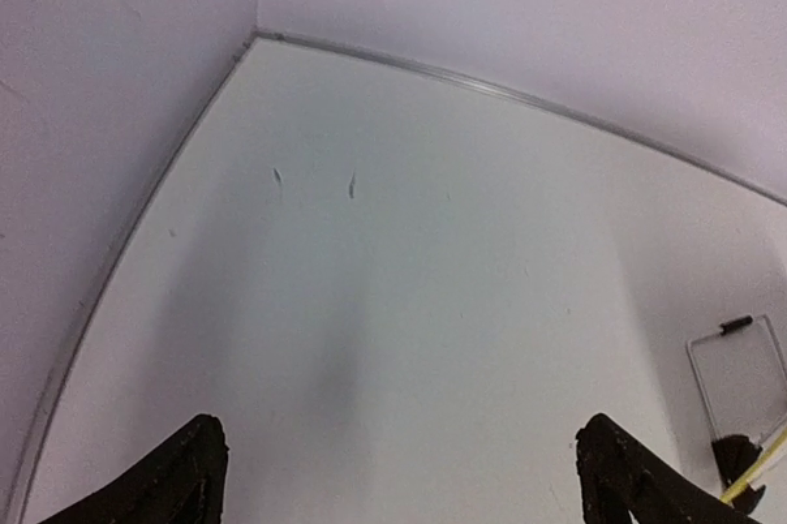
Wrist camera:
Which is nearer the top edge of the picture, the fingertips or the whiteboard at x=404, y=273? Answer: The whiteboard at x=404, y=273.
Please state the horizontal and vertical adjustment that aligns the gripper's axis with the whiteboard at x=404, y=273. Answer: Left 0.002 m; down 0.095 m.
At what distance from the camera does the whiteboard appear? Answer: 0.334 m.
